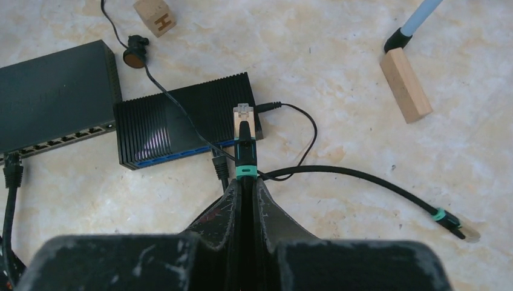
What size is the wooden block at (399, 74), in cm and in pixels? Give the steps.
Real size ≈ 7.6 cm
Edge pixels: (388, 51), (420, 118)
Size in the image = sqrt((420 - 388)^2 + (118 - 51)^2) = 74 px
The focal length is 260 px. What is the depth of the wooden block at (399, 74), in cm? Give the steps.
Depth = focal length * real size / size in the image = 260 * 7.6 / 74 = 26.7 cm
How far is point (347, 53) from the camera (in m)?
0.298
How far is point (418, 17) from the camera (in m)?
0.252
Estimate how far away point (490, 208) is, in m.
0.247
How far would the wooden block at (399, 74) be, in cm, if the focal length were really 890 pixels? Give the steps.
Depth = focal length * real size / size in the image = 890 * 7.6 / 74 = 91.4 cm
